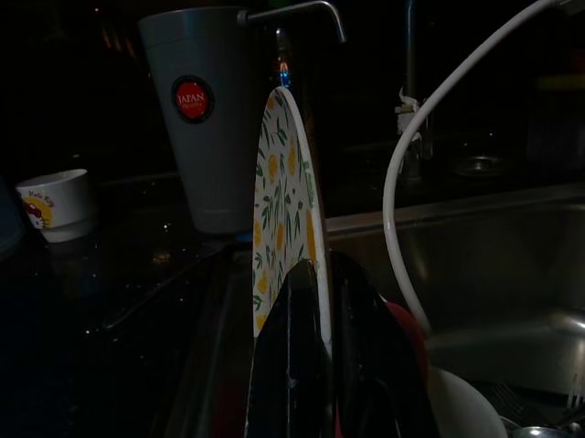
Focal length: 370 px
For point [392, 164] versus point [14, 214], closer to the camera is point [392, 164].
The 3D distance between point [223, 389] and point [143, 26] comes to 35.5 centimetres.
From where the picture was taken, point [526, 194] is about 48.4 centimetres away.
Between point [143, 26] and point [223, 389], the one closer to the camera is point [223, 389].
